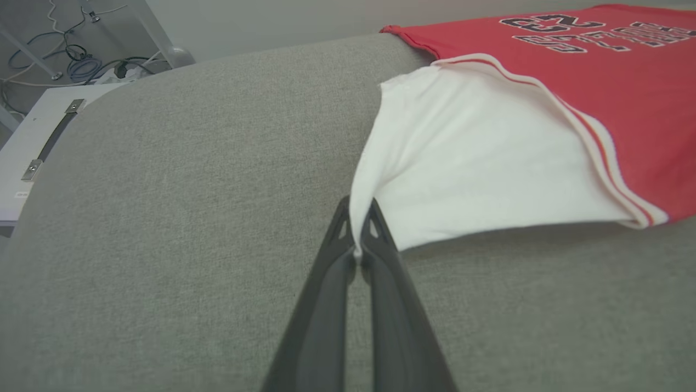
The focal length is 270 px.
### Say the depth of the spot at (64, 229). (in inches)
7.7 in.

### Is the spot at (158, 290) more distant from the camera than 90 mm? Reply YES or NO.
YES.

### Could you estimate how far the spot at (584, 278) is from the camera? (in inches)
6.1 in.

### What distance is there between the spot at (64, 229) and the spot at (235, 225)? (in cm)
14.2 cm.

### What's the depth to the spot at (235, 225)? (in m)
0.180 m.

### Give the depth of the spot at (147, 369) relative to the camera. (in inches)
5.8 in.

